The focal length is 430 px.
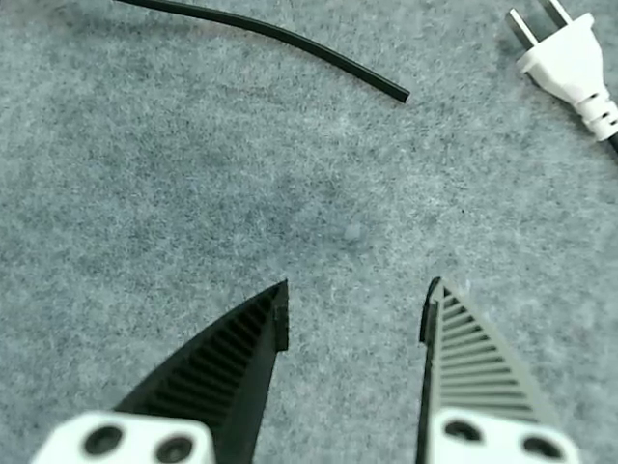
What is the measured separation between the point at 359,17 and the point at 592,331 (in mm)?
134

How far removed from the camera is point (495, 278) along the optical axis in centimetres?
14.8

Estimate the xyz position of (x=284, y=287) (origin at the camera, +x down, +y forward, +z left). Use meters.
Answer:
(0.016, 0.126, 0.007)

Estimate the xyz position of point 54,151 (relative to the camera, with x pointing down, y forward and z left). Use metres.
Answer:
(-0.031, 0.167, 0.097)

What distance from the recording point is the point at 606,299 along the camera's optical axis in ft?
0.472

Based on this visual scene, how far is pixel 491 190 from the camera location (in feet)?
0.491

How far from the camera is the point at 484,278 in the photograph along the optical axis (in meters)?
0.148

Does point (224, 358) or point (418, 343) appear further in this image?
point (418, 343)

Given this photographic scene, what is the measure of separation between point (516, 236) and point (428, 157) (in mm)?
40

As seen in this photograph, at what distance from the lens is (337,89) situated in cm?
15.8

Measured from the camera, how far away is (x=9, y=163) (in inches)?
6.65

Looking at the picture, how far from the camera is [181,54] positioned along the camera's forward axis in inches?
6.49

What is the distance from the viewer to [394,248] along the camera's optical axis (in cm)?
15.2

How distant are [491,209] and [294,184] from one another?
2.72 inches

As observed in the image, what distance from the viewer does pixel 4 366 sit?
0.164 metres

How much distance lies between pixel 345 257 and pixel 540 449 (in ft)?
0.296

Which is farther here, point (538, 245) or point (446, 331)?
point (538, 245)

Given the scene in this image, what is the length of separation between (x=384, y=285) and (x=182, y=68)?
110 millimetres

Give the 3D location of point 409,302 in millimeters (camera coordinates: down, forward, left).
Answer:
(24, 150, -35)

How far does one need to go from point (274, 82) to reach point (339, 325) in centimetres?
9.1

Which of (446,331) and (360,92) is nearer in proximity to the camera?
(446,331)
